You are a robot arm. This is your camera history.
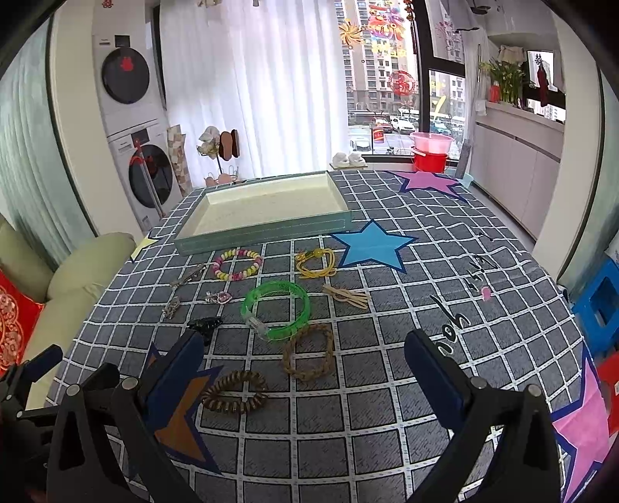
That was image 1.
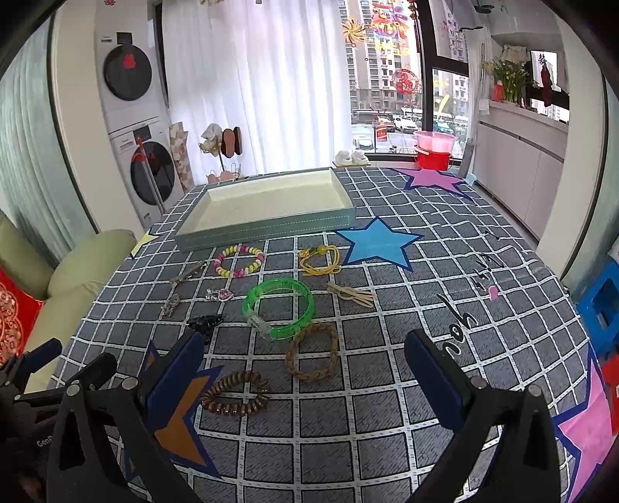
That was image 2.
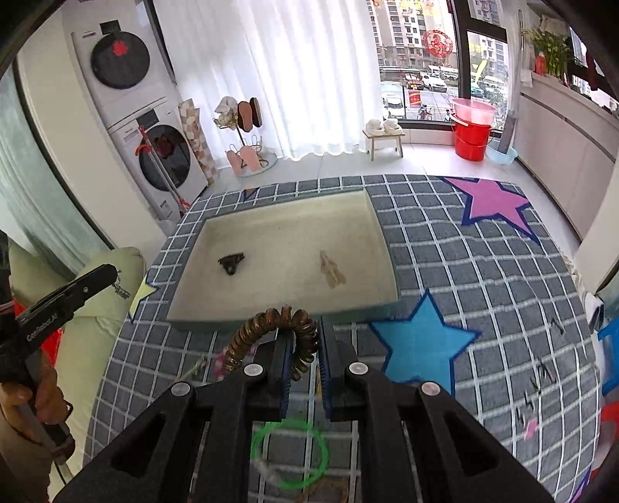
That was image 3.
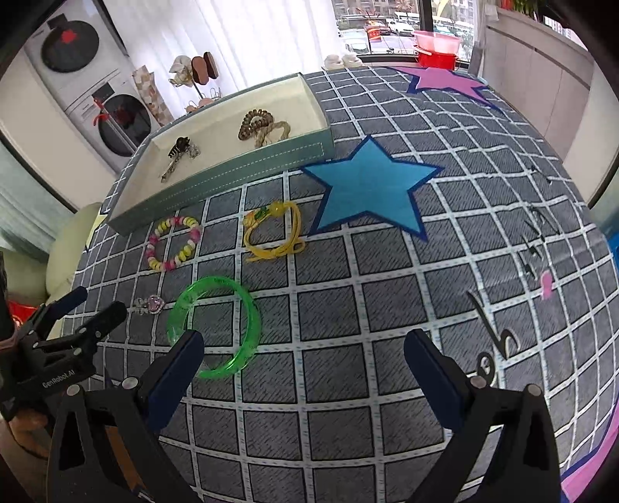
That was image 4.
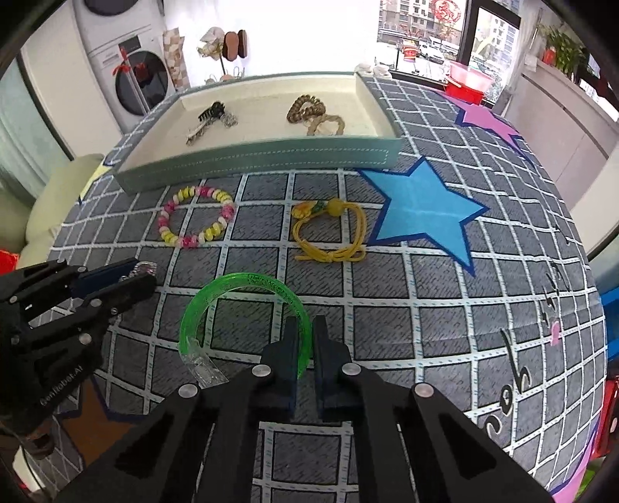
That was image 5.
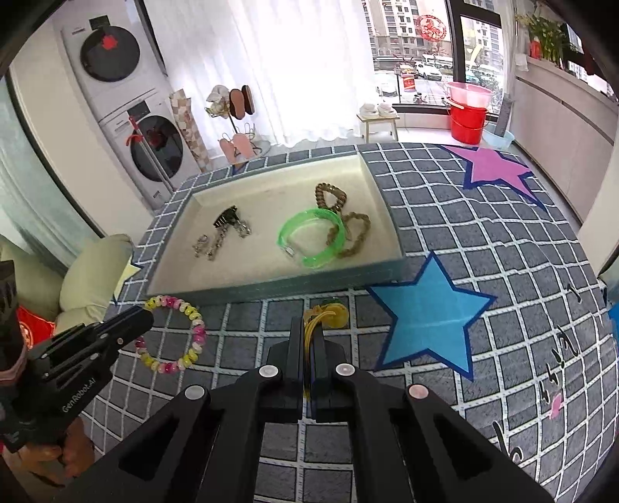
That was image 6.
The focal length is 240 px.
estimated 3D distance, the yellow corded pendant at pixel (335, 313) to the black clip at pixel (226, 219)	24 cm.
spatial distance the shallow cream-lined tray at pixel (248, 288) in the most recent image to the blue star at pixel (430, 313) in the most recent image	17 cm.
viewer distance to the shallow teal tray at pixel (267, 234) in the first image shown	36 cm.
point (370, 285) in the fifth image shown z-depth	15 cm.
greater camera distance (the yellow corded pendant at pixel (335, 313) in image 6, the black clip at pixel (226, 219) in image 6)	The black clip.
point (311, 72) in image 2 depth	139 cm.
